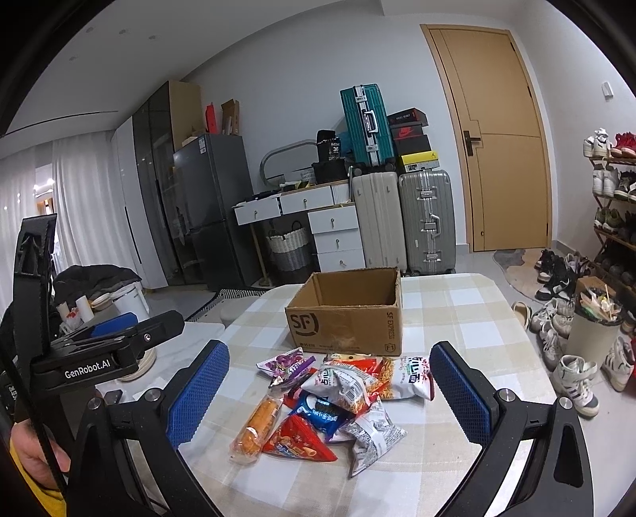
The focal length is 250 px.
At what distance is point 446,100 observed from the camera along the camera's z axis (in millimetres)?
1472

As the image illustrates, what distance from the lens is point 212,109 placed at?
1.768 meters

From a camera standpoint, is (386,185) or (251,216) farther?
(251,216)

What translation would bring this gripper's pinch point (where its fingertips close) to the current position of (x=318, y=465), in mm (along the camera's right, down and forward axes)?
(-14, 192, 100)

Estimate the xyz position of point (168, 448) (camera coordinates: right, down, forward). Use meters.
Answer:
(-0.045, 0.048, 0.044)

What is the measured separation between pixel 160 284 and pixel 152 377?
259.8 cm

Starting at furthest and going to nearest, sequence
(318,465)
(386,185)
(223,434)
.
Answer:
1. (386,185)
2. (223,434)
3. (318,465)

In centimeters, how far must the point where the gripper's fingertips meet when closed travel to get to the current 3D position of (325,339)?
30.3

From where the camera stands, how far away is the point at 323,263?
1.843 meters

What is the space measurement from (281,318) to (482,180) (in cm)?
199.8

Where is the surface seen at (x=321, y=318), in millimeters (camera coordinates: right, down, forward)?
(-13, 71, 406)

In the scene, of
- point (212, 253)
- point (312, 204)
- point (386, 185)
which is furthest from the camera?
point (212, 253)

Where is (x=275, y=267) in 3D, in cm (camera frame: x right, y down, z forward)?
(-47.1, -7.2, 210.5)

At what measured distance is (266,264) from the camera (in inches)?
84.46

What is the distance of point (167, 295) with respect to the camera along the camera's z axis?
2470mm

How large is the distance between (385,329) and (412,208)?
1.295 m

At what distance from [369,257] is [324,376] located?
1475 millimetres

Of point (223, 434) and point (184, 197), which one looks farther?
point (184, 197)

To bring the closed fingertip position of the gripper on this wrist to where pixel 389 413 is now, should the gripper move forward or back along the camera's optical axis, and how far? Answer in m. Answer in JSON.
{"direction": "forward", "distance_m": 0.158}

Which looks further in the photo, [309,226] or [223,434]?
[309,226]

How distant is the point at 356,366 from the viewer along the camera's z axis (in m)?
0.341

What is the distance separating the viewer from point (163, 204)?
6.790 feet

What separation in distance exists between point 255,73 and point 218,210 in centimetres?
148.2

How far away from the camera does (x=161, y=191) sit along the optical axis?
201.4 centimetres

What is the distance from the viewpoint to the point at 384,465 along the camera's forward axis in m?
0.213

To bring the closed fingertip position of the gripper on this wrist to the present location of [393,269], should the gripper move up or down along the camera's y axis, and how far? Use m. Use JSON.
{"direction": "up", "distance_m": 0.051}

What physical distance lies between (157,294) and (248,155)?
2.091 m
